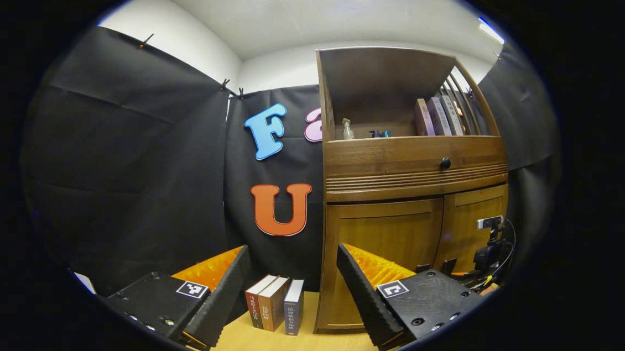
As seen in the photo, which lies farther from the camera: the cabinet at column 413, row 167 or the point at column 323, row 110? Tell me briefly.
The point at column 323, row 110 is the farther one.
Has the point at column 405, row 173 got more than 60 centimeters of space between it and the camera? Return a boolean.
false
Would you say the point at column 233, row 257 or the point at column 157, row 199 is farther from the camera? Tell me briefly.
The point at column 157, row 199, by depth.
